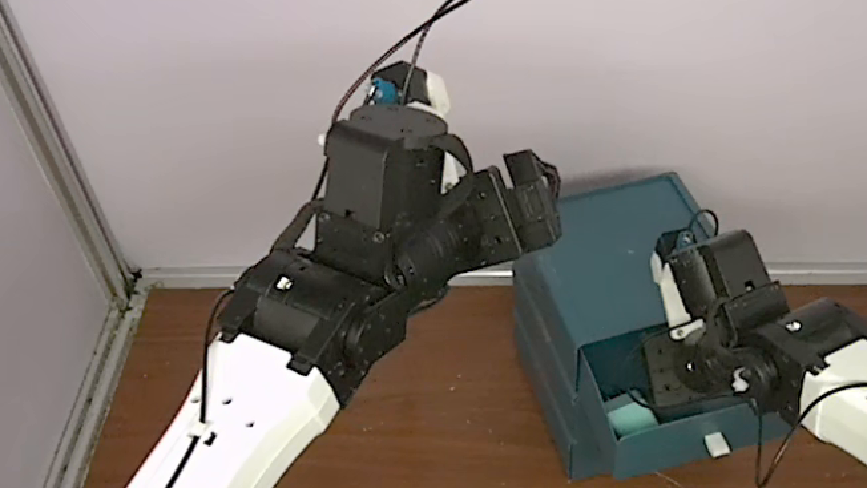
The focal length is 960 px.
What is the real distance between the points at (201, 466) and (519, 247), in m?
0.268
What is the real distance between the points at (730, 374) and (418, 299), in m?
0.224
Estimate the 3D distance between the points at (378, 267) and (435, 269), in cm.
6.1
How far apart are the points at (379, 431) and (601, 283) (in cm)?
33.2
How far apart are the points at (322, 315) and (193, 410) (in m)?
0.082
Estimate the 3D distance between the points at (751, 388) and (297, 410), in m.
0.307
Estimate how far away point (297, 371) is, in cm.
50.0
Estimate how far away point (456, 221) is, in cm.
63.6
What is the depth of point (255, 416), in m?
0.489
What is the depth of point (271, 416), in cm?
49.0
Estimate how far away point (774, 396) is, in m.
0.644
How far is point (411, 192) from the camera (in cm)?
55.0
